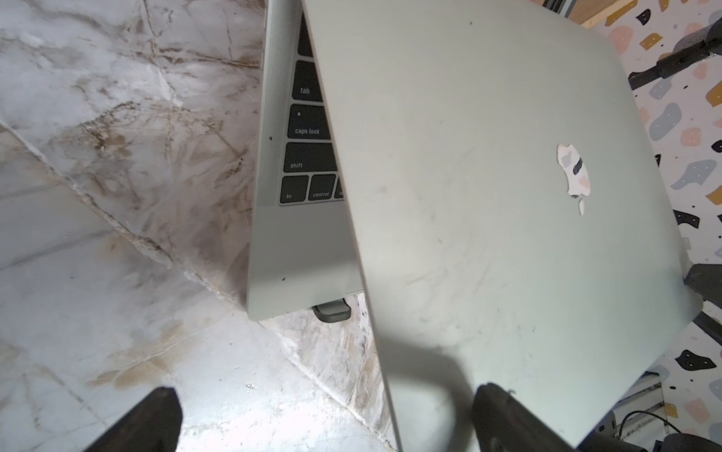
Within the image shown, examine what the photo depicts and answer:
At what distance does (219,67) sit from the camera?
0.242 meters

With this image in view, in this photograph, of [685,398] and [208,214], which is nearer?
[208,214]

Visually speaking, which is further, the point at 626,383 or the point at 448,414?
the point at 626,383

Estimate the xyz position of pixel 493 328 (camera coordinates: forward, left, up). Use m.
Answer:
(0.113, -0.046, -0.034)

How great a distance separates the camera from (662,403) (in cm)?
58.1

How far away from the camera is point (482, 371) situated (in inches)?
4.12

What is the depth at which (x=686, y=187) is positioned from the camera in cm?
59.1

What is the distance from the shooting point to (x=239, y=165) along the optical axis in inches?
9.38

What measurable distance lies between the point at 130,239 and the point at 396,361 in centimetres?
19.6

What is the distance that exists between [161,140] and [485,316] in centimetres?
23.1

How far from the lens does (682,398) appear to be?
56.5cm

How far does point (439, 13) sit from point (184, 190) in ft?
0.628

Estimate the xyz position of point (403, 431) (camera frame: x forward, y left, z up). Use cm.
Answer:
(8.4, -1.1, -5.3)

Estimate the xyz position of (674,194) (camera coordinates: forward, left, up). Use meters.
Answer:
(0.600, -0.548, 0.053)

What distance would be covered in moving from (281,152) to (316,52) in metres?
0.071

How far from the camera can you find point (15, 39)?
17.1cm

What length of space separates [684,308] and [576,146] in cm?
17.5

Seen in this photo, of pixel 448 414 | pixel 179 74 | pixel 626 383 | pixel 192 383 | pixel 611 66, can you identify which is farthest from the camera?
pixel 611 66

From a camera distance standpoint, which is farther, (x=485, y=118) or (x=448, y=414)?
(x=485, y=118)

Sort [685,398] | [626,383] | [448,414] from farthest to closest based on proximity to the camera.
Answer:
[685,398] → [626,383] → [448,414]

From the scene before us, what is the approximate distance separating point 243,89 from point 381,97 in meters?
0.192

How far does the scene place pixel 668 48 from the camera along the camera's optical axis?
625 millimetres

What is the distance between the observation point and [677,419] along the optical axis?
566 mm
